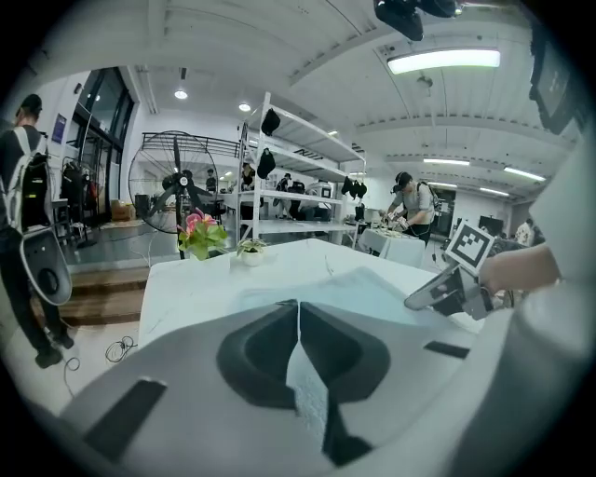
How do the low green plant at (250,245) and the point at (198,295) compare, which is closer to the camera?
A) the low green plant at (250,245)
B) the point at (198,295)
B)
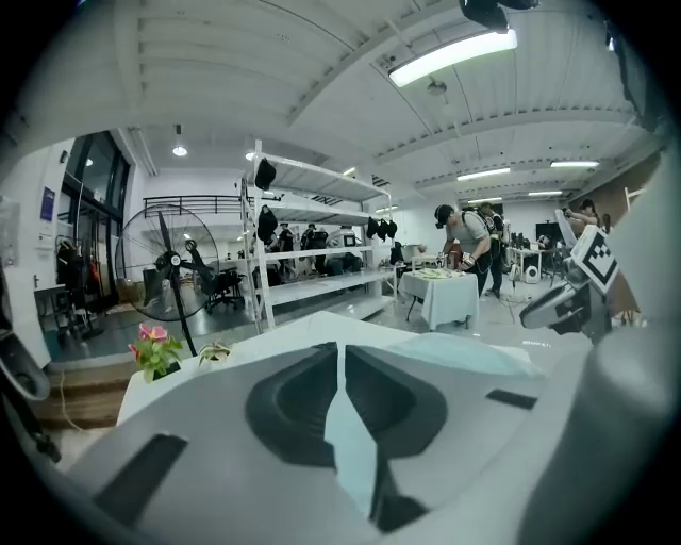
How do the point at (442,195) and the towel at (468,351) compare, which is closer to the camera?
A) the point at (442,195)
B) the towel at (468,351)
B)
